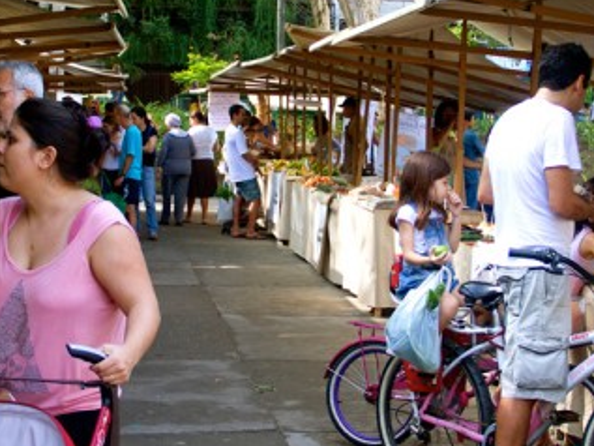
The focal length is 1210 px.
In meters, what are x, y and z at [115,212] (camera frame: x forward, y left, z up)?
(3.61, 0.54, 0.03)

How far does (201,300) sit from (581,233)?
6425 mm

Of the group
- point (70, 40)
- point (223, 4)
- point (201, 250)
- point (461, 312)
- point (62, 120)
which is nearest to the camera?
point (62, 120)

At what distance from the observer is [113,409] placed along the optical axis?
10.7 feet

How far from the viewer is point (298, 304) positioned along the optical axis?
12.1 meters

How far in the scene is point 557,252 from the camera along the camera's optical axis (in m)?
5.14

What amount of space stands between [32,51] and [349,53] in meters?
3.39

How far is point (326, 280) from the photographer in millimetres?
14020

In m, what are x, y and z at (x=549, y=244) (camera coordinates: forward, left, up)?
(5.19, -1.09, -0.09)

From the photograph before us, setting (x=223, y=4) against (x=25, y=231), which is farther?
(x=223, y=4)

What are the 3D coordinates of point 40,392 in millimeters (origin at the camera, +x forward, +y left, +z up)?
(3469, 728, -481)

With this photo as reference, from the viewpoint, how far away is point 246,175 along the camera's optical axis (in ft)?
60.0

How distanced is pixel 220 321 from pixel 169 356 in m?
1.66

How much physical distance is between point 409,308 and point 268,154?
51.8ft

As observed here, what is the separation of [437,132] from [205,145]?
757 centimetres

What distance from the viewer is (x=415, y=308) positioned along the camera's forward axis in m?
5.75

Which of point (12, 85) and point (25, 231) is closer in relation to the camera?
point (25, 231)

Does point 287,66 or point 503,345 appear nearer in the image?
point 503,345

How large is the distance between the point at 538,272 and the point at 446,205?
201 centimetres

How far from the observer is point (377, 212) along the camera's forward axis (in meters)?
11.5

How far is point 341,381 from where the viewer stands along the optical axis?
6.90 metres

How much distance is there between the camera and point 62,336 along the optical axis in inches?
136

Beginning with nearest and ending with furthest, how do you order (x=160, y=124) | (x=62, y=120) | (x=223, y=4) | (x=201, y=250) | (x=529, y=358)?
(x=62, y=120)
(x=529, y=358)
(x=201, y=250)
(x=160, y=124)
(x=223, y=4)
